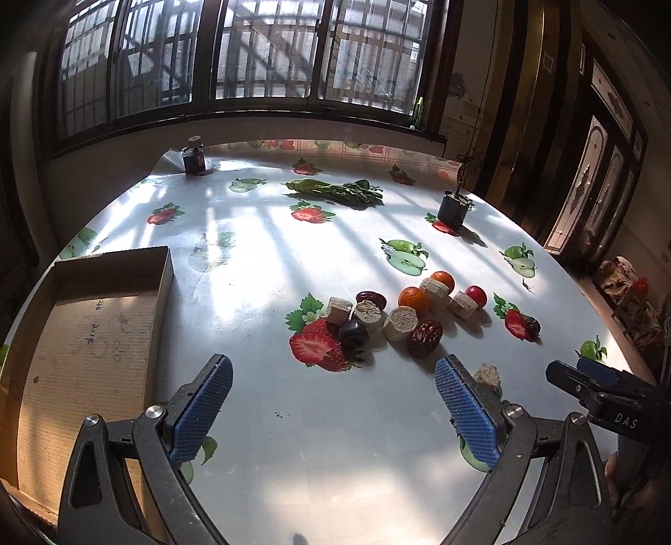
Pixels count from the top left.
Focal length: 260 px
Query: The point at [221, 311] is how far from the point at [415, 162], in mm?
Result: About 674 mm, straight-line.
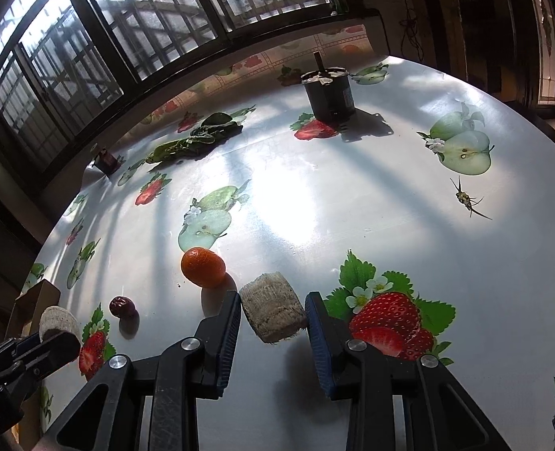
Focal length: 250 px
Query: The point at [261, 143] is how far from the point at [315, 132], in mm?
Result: About 73 mm, straight-line.
